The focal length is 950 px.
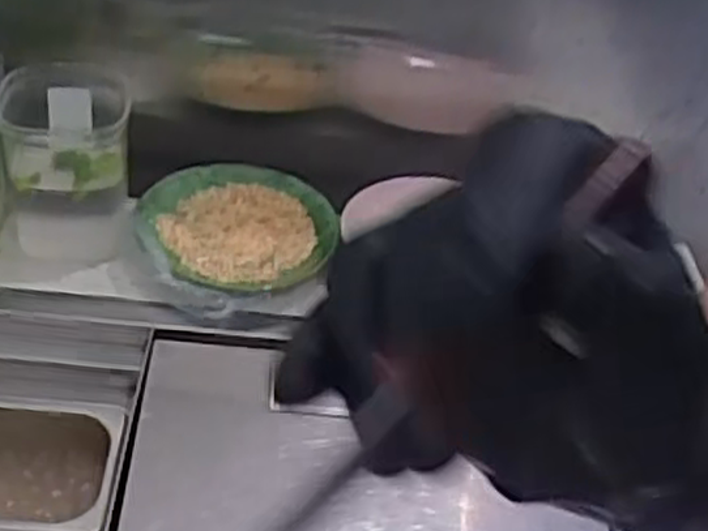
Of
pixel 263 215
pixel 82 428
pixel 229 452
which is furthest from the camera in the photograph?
pixel 263 215

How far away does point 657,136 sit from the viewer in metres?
0.711

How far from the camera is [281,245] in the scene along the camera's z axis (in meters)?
0.653

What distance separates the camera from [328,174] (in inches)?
31.26

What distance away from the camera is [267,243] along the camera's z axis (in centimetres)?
65.5

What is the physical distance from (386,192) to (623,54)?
186 millimetres

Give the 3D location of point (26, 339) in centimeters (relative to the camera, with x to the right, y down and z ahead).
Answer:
(-21.6, 4.9, 60.1)

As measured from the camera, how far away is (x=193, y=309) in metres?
0.610

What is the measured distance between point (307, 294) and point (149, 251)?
109 mm

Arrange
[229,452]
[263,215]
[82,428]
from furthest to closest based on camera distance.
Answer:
[263,215] → [82,428] → [229,452]

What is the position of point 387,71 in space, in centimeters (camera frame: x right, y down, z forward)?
(2.4, -15.9, 81.0)

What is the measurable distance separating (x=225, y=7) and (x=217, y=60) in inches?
8.28

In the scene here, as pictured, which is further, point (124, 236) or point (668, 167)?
point (668, 167)

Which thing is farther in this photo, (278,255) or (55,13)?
(55,13)

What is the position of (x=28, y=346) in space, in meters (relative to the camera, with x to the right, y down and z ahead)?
(-0.216, 0.053, 0.602)

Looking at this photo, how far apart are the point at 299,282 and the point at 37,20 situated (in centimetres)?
32.4

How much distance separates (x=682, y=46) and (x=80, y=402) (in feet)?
1.534

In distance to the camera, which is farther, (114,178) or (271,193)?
(271,193)

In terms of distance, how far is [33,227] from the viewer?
63.8 centimetres

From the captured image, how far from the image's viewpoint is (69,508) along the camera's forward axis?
569 mm

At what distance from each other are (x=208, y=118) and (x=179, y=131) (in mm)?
43

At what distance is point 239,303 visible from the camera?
618mm

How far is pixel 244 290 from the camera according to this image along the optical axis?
61.6 centimetres
